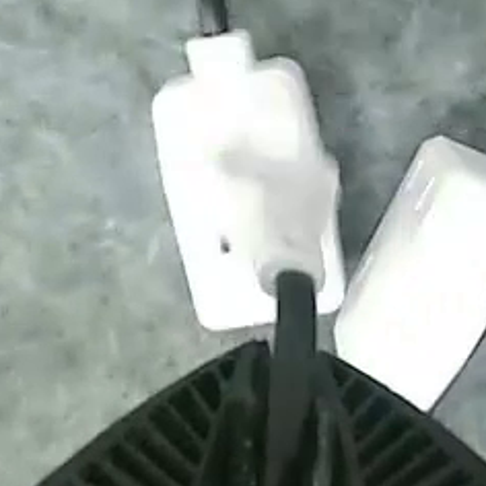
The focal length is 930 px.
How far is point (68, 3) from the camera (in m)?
0.195
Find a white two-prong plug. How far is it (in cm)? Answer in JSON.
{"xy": [250, 184], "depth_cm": 18.0}
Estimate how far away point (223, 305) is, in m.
0.187
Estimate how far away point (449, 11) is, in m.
0.191
